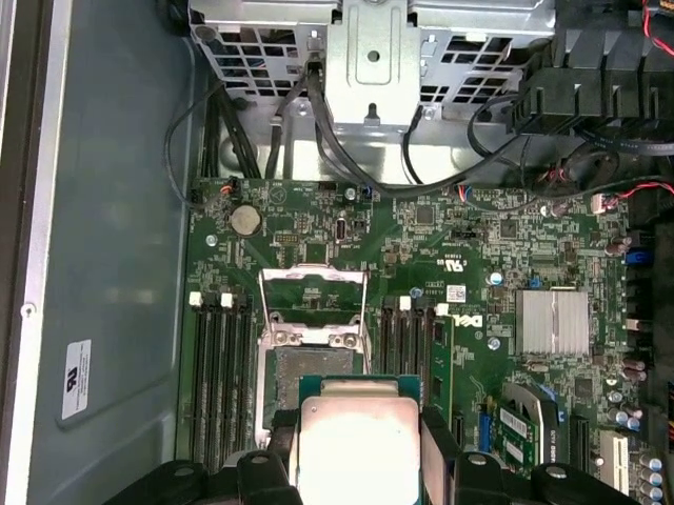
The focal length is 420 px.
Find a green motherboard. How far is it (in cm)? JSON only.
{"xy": [459, 276], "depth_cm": 28.5}
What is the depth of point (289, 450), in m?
0.12
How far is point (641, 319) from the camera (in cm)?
27.2
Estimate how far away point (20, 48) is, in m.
0.14
